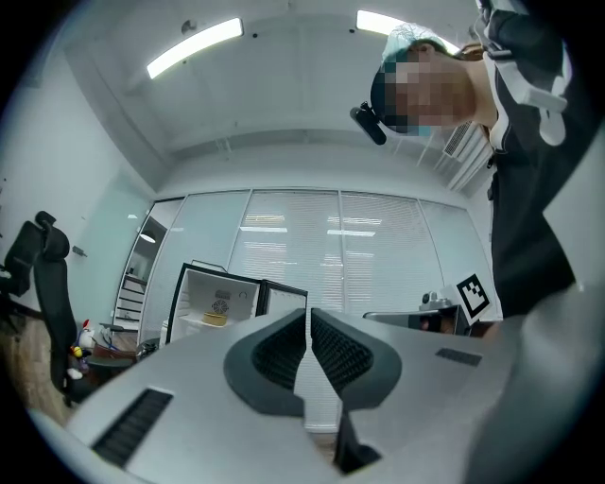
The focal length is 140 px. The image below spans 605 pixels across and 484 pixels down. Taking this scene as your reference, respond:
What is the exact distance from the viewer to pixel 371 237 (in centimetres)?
137.3

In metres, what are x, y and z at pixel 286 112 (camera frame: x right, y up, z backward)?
(-0.278, 1.893, -1.680)

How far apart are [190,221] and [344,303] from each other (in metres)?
2.020

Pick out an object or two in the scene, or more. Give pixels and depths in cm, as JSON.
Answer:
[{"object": "open fridge", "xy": [194, 283], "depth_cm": 66.7}, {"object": "yellow container", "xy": [216, 319], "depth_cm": 57.4}]

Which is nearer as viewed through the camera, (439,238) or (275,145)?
(439,238)

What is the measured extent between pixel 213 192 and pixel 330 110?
2063mm

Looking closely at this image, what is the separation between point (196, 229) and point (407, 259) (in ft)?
7.874

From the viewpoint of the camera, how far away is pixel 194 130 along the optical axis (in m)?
1.748

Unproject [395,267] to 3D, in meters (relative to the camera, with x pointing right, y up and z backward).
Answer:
(0.855, -0.259, -1.217)

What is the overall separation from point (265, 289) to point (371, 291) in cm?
91.5

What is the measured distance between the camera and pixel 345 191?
5.477 feet

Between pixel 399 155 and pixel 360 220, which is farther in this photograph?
pixel 399 155

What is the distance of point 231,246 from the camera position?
137.4cm

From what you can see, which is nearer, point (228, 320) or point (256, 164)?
point (228, 320)

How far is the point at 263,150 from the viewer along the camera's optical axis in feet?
7.065

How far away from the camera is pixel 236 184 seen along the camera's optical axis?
177.9 cm

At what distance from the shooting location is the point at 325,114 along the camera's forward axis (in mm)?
1683

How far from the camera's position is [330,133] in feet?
6.715
